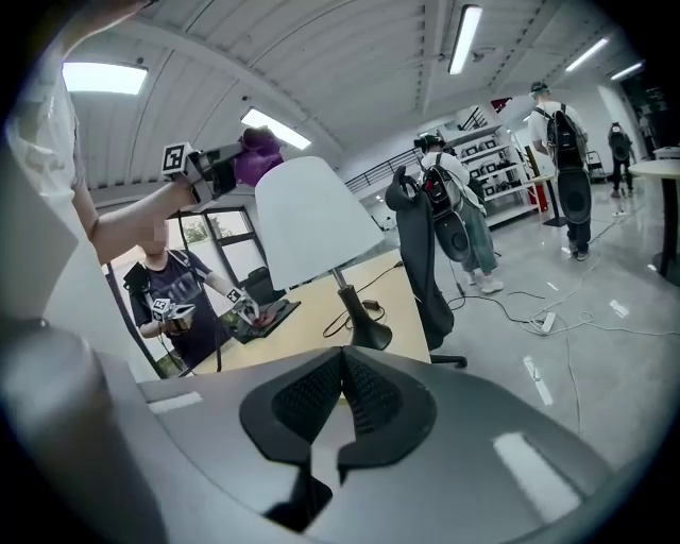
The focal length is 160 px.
- depth to pixel (361,298): 57 centimeters
- 3D dist pixel (347,130) to pixel (321,266): 359 centimeters
- depth separation pixel (306,170) to pixel (461,274): 151 centimeters
